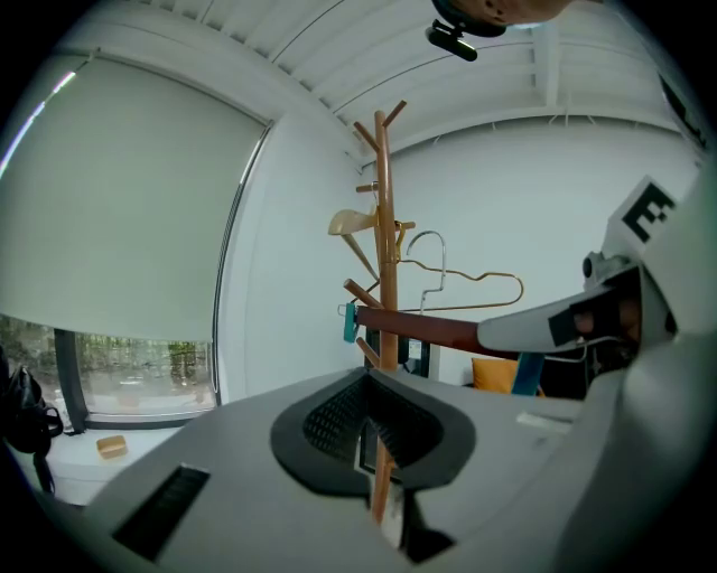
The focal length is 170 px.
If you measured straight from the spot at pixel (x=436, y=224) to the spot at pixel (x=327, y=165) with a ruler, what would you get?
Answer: approx. 105.5 centimeters
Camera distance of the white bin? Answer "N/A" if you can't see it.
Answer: N/A
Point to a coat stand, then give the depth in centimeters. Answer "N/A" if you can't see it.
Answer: (x=384, y=225), 31.7 centimeters
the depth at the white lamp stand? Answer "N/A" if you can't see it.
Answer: N/A
